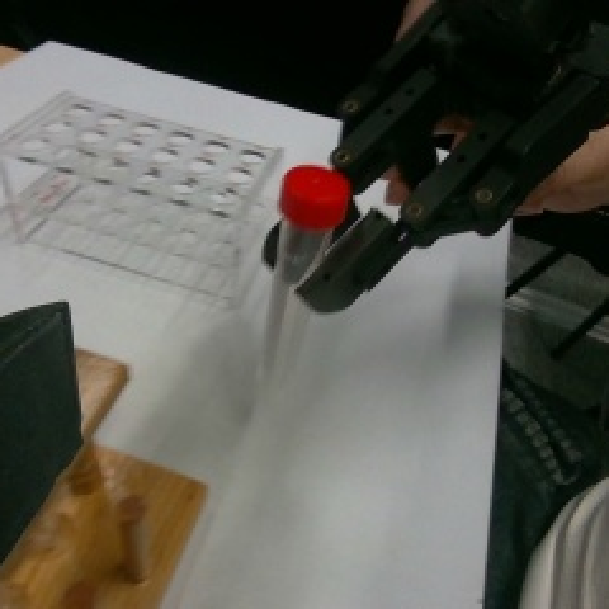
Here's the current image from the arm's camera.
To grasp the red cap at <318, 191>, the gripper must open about 0.8 inches.
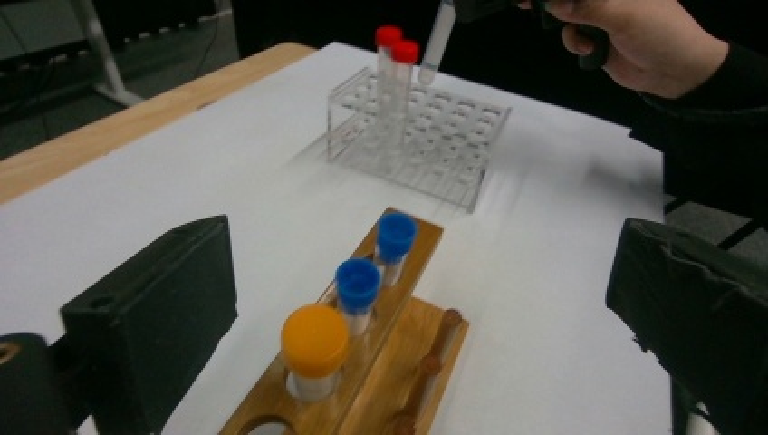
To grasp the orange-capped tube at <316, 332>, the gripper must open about 0.8 inches.
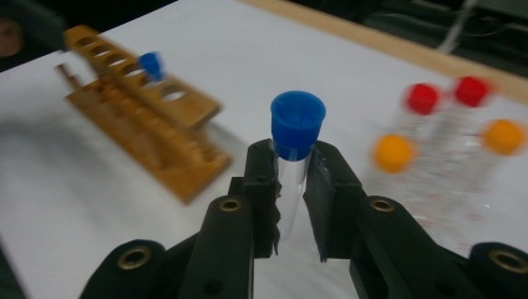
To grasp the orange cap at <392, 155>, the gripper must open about 0.7 inches.
